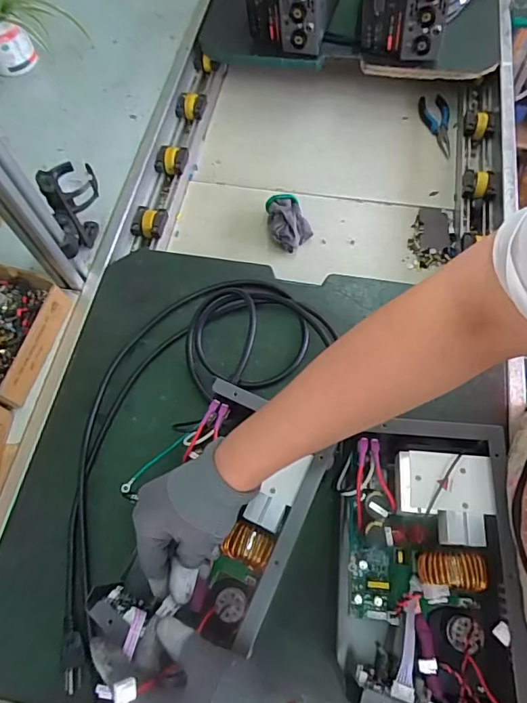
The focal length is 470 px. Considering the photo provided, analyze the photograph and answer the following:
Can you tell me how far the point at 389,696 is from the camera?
369 mm

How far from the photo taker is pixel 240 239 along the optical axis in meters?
0.836

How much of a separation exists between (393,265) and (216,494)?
22.44 inches

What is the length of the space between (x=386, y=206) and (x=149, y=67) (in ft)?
1.784

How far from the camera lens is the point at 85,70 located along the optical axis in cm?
93.7

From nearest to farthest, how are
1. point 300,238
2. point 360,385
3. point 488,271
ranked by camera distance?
point 488,271, point 360,385, point 300,238

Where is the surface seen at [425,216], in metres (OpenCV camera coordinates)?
(0.288, -0.241, 0.836)

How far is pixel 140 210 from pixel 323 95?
0.477 m

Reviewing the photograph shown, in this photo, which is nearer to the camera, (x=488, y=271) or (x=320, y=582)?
(x=488, y=271)

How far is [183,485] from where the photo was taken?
37.9cm

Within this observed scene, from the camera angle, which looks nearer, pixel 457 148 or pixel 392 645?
pixel 392 645

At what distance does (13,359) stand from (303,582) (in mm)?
467

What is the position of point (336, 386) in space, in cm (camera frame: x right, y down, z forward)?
(5.3, 2.5, 34.0)

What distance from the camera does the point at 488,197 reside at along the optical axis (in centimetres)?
79.6

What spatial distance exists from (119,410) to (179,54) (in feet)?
2.416

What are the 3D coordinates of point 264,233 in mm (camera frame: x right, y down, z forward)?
(2, -212, 846)

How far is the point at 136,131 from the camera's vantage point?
86.7 cm

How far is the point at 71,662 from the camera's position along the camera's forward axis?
498 mm

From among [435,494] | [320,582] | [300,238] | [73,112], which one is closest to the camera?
[435,494]

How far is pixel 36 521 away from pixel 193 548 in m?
0.305

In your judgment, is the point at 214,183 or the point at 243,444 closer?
the point at 243,444

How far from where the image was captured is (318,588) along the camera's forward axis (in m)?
0.550

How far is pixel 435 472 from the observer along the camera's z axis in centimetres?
43.8
